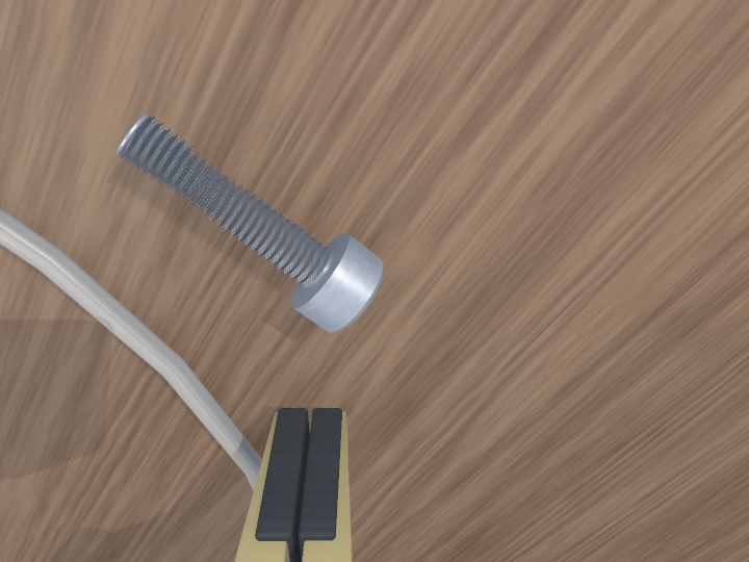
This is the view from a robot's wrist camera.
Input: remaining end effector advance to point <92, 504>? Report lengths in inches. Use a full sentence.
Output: Measured along the approach axis, the fingertips are short of point <92, 504> by 0.2 inches.
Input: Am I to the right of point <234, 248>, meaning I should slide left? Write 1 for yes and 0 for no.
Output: 1
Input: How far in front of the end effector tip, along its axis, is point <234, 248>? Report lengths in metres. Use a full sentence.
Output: To be level with point <234, 248>, the gripper must still advance 0.007 metres.
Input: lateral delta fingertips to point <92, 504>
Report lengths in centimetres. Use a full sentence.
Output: I need to move sideways to line up with point <92, 504>, and the move is 5.7 centimetres to the left.
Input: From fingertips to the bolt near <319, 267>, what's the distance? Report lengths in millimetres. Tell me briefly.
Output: The bolt near <319, 267> lies roughly 45 millimetres from the fingertips.
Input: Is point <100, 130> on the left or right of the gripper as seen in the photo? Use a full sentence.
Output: Relative to the end effector, point <100, 130> falls on the left.
